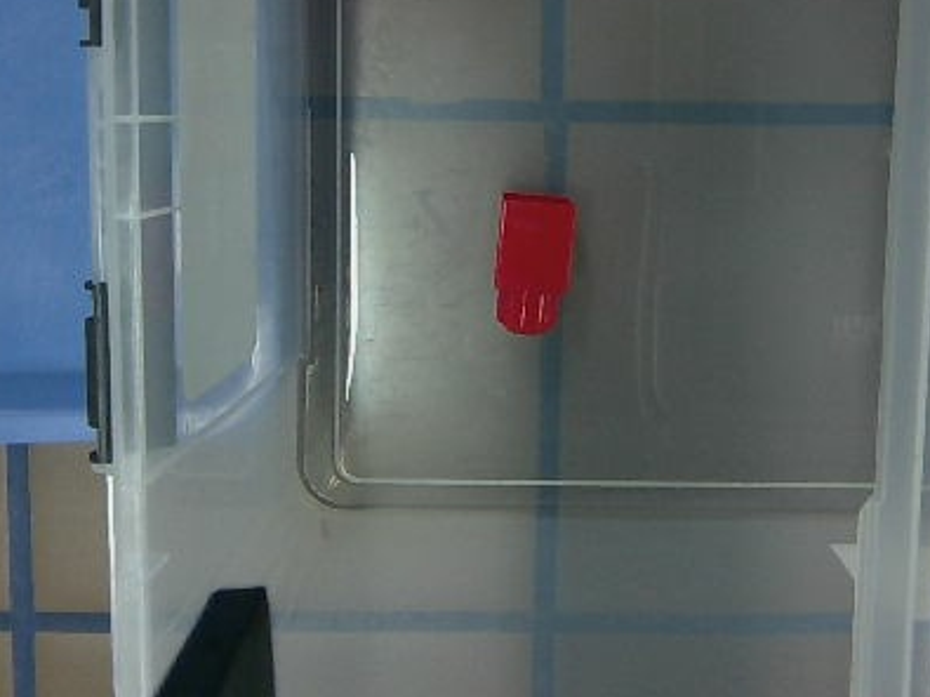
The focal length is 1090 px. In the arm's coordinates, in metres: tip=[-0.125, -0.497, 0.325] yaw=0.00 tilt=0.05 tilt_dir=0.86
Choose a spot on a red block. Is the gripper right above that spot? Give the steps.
Red block: at (535, 246)
Spot straight below the gripper: (524, 302)
Gap right in the picture ≈ 0.005 m
Gap up in the picture ≈ 0.023 m
Picture right, in the arm's axes = (cos(yaw), sin(yaw)) = (cos(0.00), sin(0.00)) = (1.000, 0.000)
Picture up, in the arm's axes = (-sin(yaw), cos(yaw)) = (0.000, 1.000)
Move = gap right × picture right + gap up × picture up = 0.005 × (1.000, 0.000) + 0.023 × (0.000, 1.000) = (0.005, 0.023) m
Target = tip + move = (-0.125, -0.497) + (0.005, 0.023) = (-0.120, -0.474) m
Length of the move = √(0.005² + 0.023²) = 0.024 m
Lined up (within 0.02 m)? 0.024 ≥ 0.02, so no
